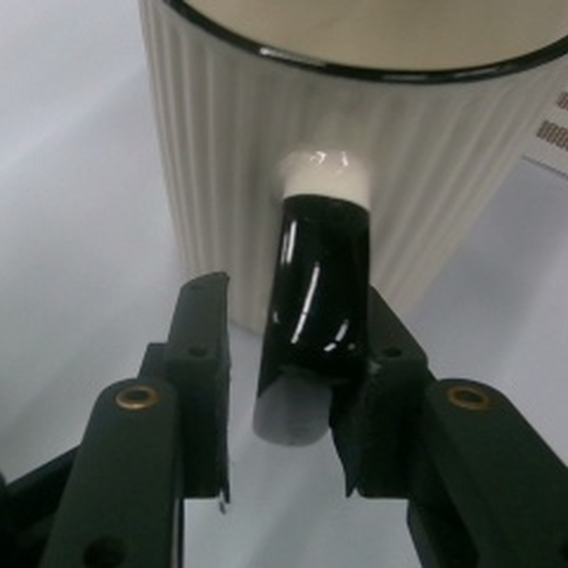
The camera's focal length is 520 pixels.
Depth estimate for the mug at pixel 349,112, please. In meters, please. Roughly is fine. 0.08 m.
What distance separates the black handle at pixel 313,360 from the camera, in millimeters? 63 mm.
